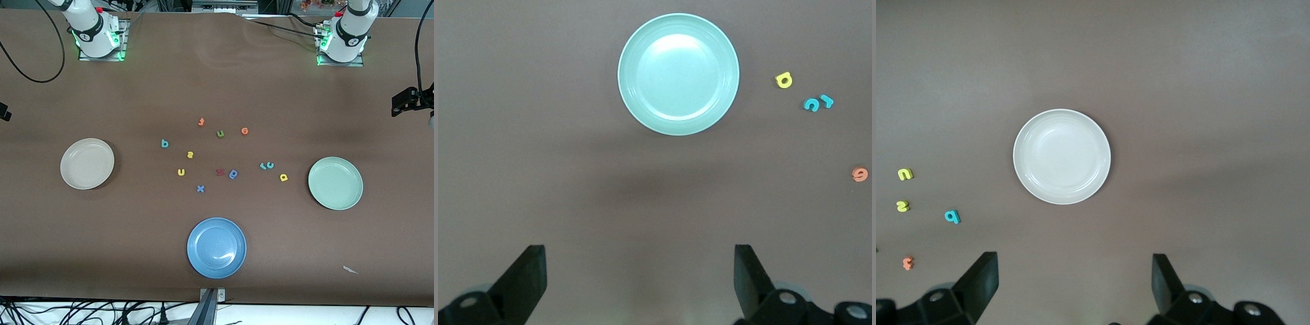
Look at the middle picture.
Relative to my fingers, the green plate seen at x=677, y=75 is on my right.
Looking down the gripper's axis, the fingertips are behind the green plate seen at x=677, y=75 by 38.6 cm.
